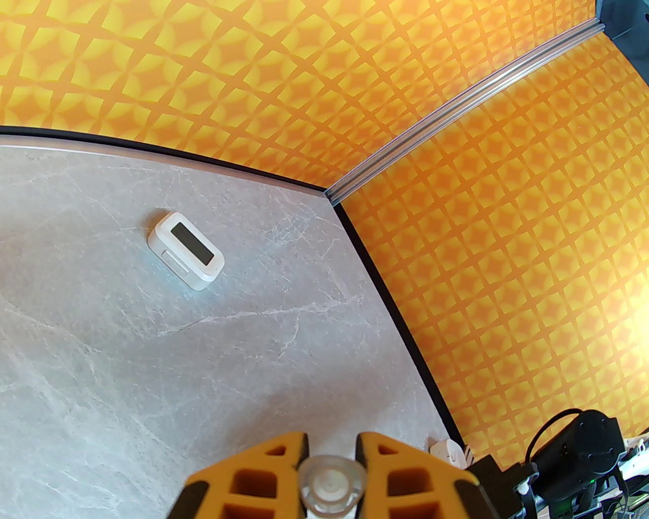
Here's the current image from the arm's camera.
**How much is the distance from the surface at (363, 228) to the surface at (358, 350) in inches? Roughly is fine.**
15

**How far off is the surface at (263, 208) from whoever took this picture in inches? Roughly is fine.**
22

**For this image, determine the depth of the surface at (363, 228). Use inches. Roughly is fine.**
33

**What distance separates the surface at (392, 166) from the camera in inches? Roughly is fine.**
31

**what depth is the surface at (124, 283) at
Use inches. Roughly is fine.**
11

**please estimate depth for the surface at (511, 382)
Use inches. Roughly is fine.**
26

